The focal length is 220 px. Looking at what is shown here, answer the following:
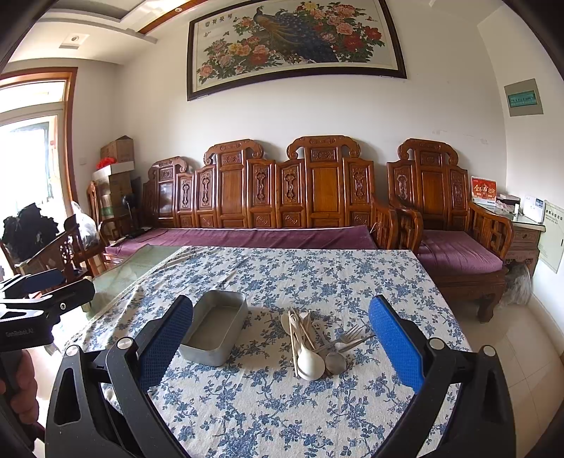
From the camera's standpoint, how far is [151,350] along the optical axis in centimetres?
7.0

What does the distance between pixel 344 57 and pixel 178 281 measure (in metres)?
1.757

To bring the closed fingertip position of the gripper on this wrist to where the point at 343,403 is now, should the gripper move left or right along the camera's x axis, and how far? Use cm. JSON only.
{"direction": "right", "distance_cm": 10.6}

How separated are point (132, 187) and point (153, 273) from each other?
5.375 ft

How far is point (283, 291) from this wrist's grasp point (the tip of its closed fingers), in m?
0.516

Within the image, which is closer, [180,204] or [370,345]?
[370,345]

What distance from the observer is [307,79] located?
1292mm

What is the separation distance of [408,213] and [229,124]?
1.443m

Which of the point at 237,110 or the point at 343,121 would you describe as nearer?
the point at 343,121

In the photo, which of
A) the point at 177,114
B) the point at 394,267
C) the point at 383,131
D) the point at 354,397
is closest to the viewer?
the point at 354,397

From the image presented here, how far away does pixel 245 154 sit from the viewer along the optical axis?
155.0 cm

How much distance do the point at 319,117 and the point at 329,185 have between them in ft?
1.689

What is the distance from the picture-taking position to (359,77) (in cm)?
118.9

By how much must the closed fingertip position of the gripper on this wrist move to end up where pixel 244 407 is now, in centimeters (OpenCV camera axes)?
(-6.4, 25.8, 16.0)

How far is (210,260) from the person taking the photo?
0.863 m

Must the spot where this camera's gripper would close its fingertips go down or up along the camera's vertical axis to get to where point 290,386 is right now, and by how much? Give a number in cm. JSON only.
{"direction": "down", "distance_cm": 23.5}

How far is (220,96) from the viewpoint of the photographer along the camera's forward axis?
4.837 feet

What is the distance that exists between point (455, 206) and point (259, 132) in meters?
1.585

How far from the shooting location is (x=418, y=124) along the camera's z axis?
1189 mm

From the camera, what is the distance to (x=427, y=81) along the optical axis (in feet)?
3.389

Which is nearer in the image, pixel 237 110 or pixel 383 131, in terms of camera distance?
pixel 383 131

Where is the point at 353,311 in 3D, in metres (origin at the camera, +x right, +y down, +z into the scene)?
(0.186, 0.189, 0.515)

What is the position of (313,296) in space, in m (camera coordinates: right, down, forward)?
(0.094, 0.167, 0.595)

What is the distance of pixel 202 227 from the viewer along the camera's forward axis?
1720 millimetres

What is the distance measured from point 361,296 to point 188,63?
222.4 cm

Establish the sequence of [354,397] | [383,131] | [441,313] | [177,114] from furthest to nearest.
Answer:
1. [177,114]
2. [383,131]
3. [441,313]
4. [354,397]

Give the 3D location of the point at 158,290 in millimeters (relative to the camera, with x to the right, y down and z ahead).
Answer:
(-425, 184, 656)
